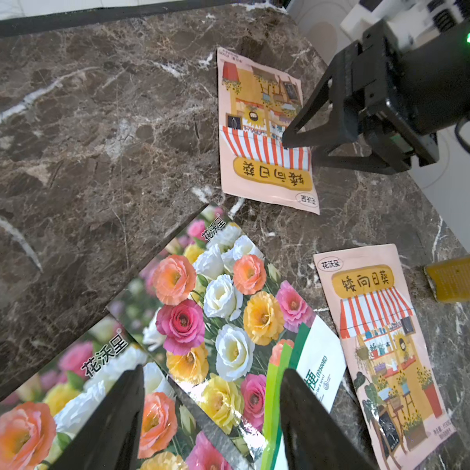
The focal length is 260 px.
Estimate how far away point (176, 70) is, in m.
0.258
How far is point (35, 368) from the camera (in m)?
0.146
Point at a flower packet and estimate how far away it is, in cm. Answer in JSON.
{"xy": [373, 312], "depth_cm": 25.2}
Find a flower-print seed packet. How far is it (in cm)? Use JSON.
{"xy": [210, 307], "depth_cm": 19.1}
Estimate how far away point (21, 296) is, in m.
0.154
